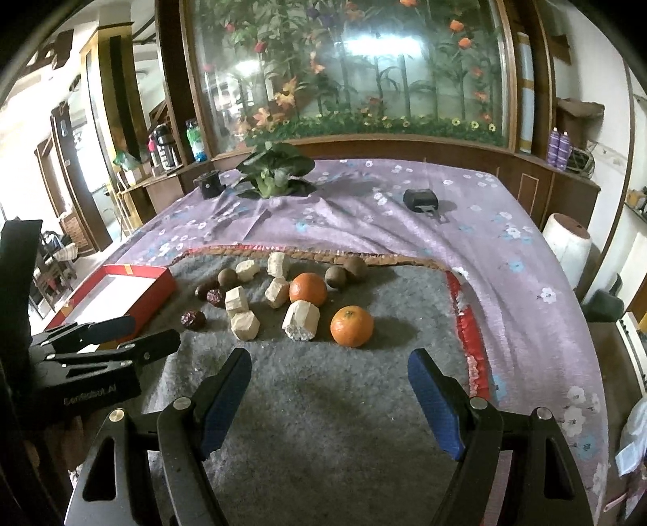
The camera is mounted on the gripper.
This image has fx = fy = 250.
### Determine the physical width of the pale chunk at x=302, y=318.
Roughly 2.7 cm.

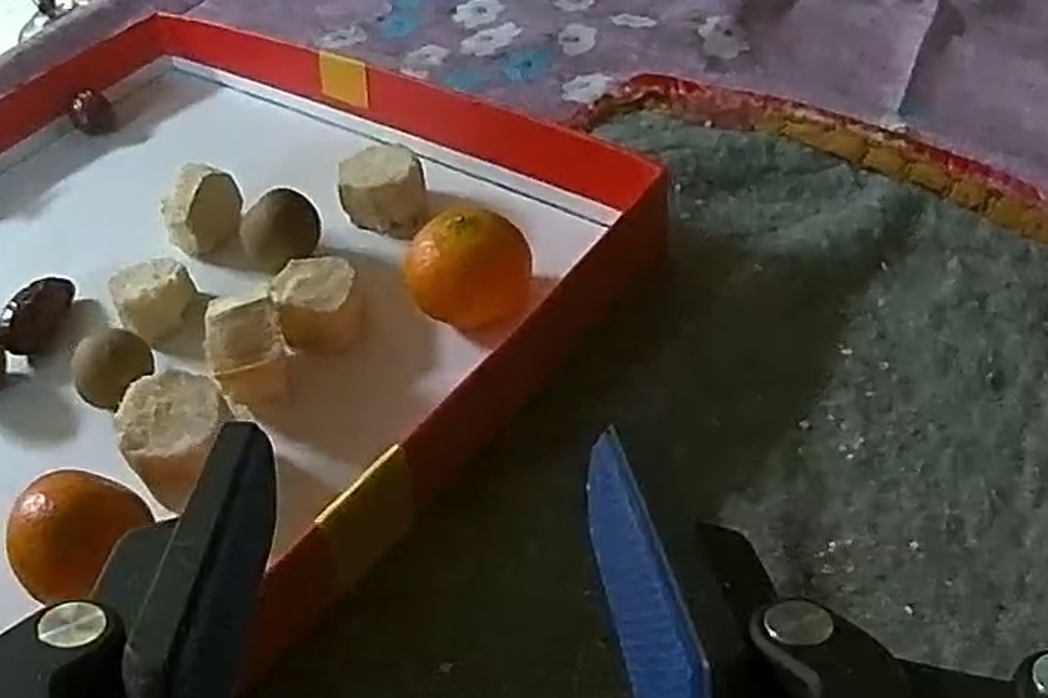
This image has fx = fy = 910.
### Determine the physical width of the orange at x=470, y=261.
Roughly 3.4 cm.

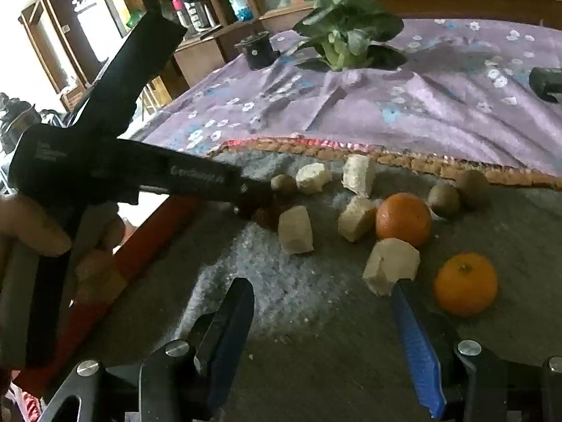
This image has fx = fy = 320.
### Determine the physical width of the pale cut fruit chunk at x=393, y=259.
Roughly 2.7 cm.

